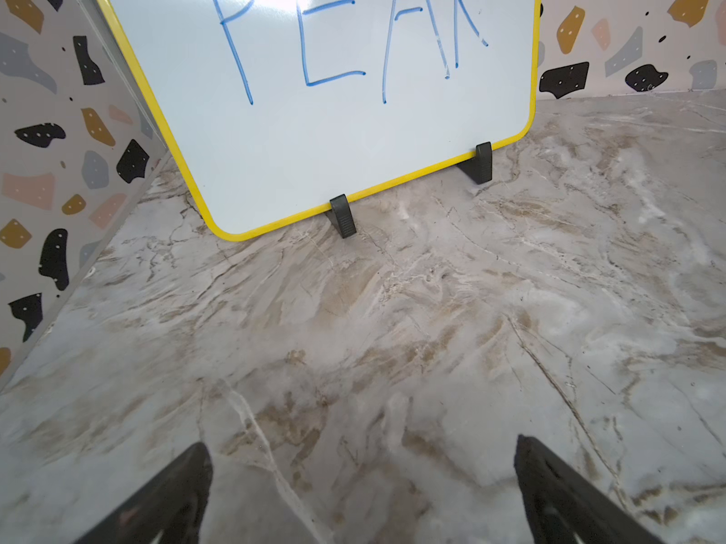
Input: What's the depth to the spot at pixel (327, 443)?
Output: roughly 162 mm
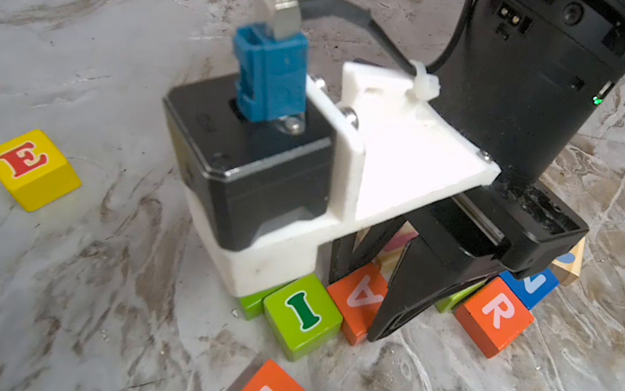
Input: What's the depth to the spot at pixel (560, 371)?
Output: roughly 202 mm
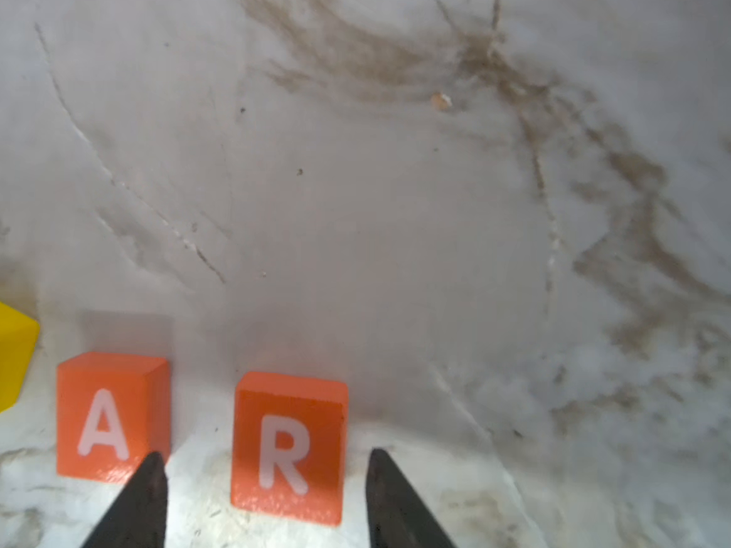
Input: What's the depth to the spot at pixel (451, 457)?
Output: roughly 128 mm
